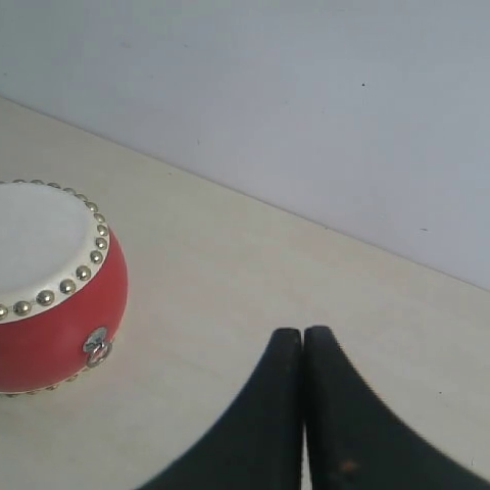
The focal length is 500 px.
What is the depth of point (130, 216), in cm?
50.7
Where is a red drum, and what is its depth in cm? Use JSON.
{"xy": [49, 278], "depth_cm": 31.0}
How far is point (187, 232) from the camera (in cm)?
50.5
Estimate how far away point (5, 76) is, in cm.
60.7
